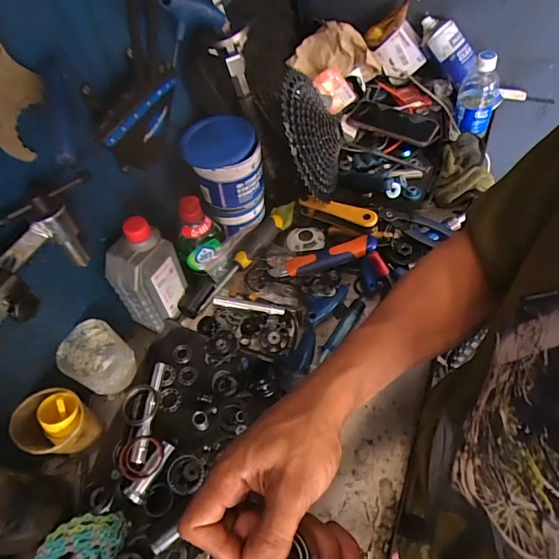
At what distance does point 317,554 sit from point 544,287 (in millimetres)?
233

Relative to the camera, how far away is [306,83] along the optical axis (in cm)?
60.0

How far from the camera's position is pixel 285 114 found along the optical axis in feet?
1.720

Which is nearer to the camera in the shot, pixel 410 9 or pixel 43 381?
pixel 43 381

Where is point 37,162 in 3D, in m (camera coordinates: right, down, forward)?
(-0.233, -0.113, 0.386)

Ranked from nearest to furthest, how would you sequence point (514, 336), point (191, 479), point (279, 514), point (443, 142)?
point (279, 514) → point (514, 336) → point (191, 479) → point (443, 142)

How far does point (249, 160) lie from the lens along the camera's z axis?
0.537 metres

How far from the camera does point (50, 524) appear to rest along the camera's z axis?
426 millimetres

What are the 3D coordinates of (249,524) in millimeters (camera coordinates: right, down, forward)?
(-21, 170, 278)

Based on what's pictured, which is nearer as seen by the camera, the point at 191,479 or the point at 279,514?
the point at 279,514

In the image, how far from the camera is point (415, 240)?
2.047 ft

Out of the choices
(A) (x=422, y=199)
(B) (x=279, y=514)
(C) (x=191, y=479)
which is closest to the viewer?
(B) (x=279, y=514)

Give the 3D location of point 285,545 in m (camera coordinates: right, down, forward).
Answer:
(0.004, 0.160, 0.240)

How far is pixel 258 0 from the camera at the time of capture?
0.650 meters

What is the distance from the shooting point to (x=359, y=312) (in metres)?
0.582

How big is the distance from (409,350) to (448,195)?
442 millimetres

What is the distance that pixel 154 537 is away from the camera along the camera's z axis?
17.72 inches

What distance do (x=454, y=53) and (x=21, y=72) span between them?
72.0 centimetres

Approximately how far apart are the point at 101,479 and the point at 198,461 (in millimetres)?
130

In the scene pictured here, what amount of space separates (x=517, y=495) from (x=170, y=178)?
0.512 m

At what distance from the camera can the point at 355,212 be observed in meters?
0.610

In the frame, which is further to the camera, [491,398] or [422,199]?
[422,199]

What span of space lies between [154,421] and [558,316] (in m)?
0.452
